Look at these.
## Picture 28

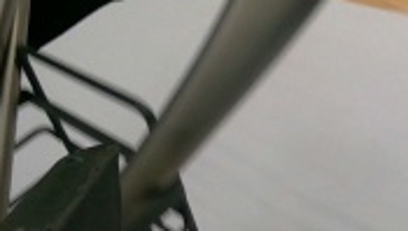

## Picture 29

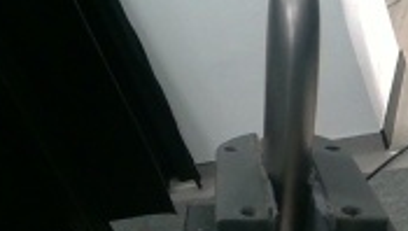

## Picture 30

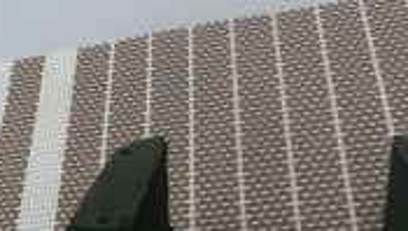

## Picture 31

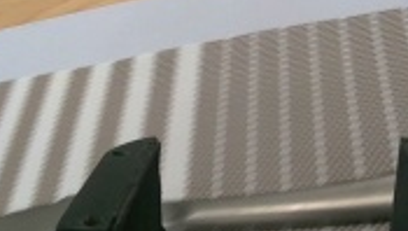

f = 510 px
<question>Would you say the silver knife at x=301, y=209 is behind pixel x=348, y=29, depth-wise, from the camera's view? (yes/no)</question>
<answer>No.</answer>
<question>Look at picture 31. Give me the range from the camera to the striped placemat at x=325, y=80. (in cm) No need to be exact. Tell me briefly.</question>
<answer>It's roughly 20 centimetres from the lens.</answer>
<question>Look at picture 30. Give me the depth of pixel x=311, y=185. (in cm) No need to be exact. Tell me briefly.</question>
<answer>Its depth is about 12 centimetres.</answer>
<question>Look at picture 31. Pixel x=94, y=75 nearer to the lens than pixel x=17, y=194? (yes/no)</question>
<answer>No.</answer>
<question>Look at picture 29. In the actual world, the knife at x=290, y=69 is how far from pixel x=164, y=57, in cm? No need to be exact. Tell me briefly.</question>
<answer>Close to 188 centimetres.</answer>
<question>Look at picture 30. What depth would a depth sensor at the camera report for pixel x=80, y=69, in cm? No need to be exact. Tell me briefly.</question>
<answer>I'd estimate 17 centimetres.</answer>
